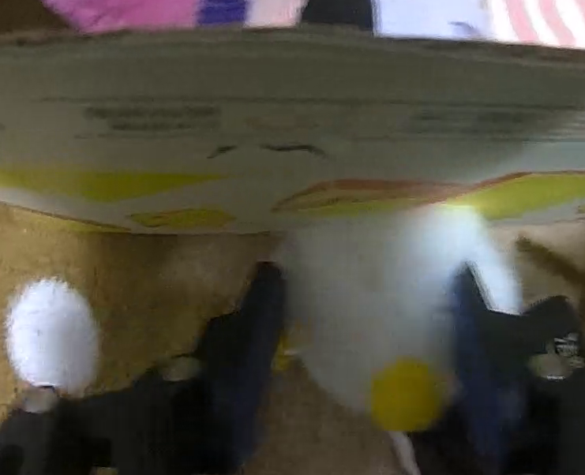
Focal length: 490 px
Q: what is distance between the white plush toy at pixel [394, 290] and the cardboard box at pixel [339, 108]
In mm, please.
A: 64
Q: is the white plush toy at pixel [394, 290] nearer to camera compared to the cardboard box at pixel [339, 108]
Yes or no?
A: no
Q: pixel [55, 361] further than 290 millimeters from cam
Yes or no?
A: no
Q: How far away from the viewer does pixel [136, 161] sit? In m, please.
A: 0.070
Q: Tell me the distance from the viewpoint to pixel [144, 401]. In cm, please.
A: 7.8
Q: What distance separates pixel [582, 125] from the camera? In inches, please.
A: 2.2
